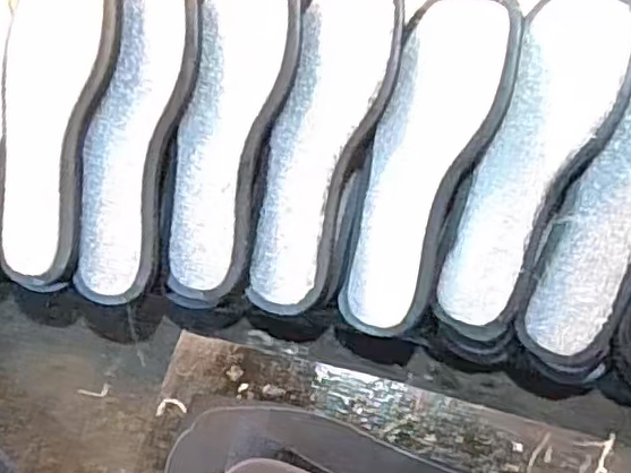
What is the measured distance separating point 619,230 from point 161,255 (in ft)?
1.038

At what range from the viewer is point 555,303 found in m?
0.478

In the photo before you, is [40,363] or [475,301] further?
[40,363]

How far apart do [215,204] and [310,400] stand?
15.3cm

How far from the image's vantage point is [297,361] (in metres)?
0.471

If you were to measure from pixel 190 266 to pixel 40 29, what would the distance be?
0.661 ft

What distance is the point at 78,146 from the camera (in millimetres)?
498

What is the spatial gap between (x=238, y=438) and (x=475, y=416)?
15.8 cm

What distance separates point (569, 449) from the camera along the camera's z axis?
448 millimetres

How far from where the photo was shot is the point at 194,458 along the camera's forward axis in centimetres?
44.8

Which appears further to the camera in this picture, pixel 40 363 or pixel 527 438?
pixel 40 363

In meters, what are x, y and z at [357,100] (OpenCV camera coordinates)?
(0.028, -0.091, 0.487)

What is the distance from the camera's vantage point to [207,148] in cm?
49.9

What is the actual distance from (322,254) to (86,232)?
17.0cm

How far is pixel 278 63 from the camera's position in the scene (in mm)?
494

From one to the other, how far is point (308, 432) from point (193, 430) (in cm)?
7.9

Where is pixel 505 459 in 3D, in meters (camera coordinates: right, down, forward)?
(0.125, 0.148, 0.444)

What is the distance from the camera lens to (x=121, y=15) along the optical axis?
1.666 feet

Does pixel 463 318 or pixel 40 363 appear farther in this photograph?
pixel 40 363

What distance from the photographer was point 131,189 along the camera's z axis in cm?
49.6

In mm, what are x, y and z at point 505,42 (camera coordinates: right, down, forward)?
(125, -126, 473)
